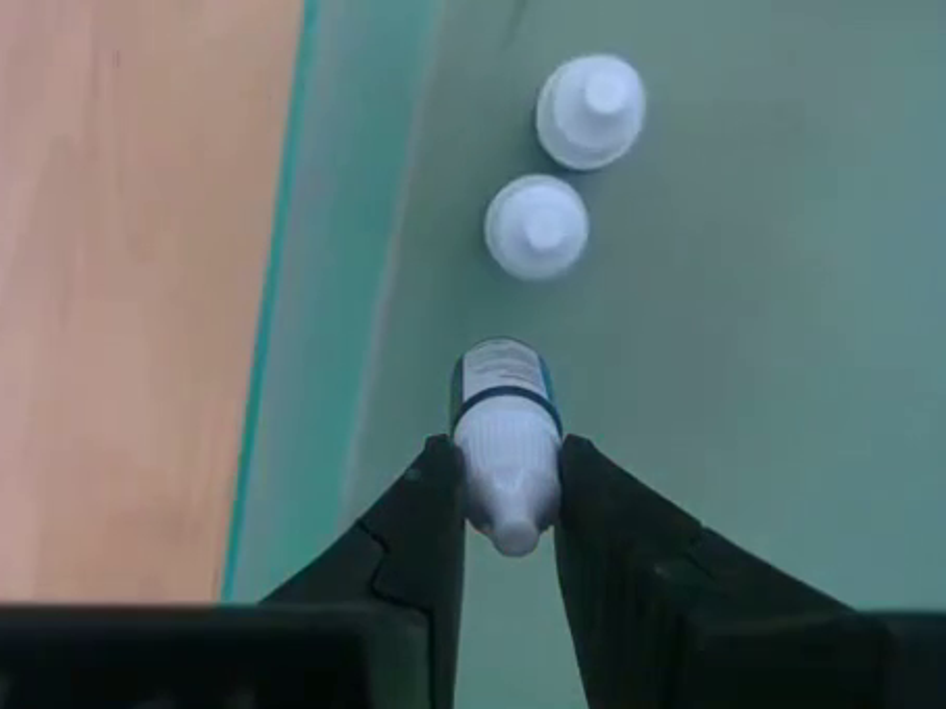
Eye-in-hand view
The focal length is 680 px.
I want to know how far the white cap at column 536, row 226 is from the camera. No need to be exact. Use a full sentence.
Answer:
The distance from the camera to the white cap at column 536, row 226 is 14cm.
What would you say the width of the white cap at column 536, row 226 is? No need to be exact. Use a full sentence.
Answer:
In reality, the white cap at column 536, row 226 is 2cm wide.
